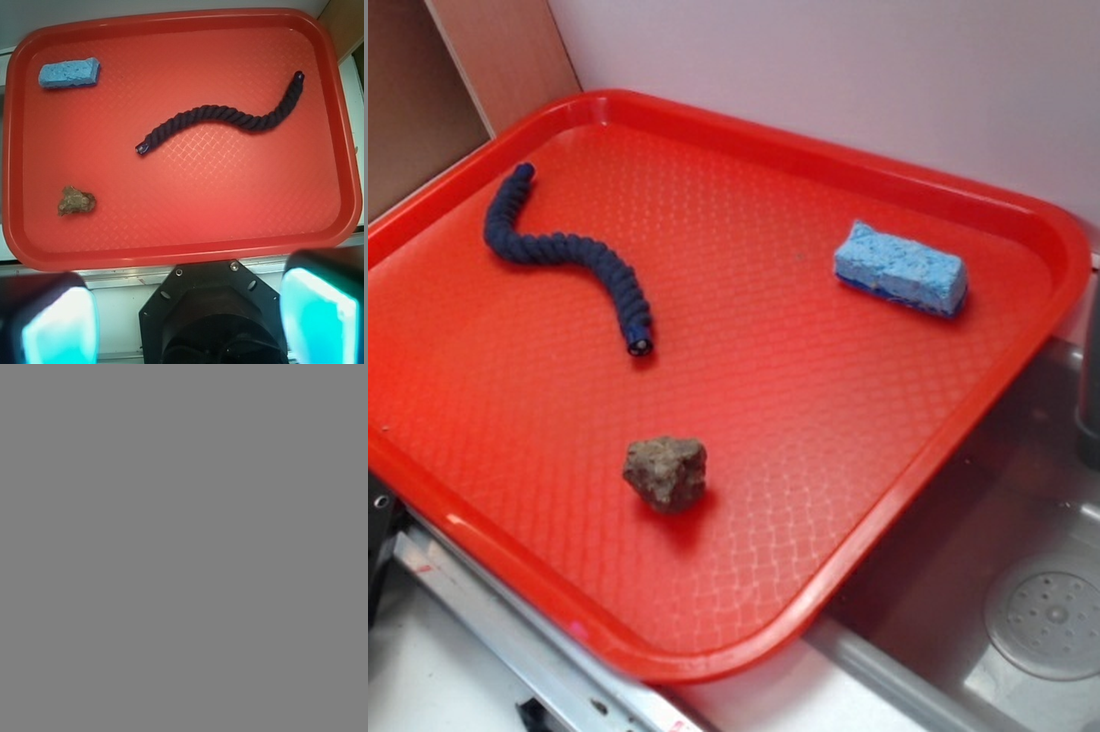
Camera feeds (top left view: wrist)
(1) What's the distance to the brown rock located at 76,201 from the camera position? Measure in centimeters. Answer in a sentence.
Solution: Seen from the camera, the brown rock located at 76,201 lies at a depth of 26.3 cm.
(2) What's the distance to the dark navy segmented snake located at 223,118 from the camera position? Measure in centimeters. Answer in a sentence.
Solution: Seen from the camera, the dark navy segmented snake located at 223,118 lies at a depth of 28.3 cm.
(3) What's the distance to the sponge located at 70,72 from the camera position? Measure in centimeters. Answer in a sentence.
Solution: Seen from the camera, the sponge located at 70,72 lies at a depth of 28.6 cm.
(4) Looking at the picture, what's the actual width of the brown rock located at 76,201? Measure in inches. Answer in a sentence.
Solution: The real-world width of the brown rock located at 76,201 is close to 1.4 in.
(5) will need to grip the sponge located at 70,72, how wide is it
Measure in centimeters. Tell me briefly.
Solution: Edge to edge, the sponge located at 70,72 spans 3.3 cm.
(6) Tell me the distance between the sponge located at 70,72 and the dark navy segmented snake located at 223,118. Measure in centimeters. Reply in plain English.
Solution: Straight-line distance, the sponge located at 70,72 to the dark navy segmented snake located at 223,118: 18.9 cm.
